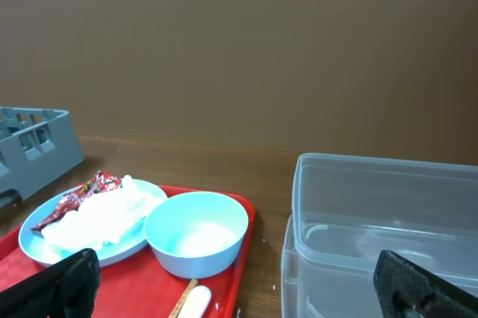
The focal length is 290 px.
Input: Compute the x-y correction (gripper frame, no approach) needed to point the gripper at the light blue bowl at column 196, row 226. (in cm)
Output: left by 6 cm and down by 17 cm
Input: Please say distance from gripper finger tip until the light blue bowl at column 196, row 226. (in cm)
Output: 30 cm
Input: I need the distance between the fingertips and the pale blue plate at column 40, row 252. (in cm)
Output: 35 cm
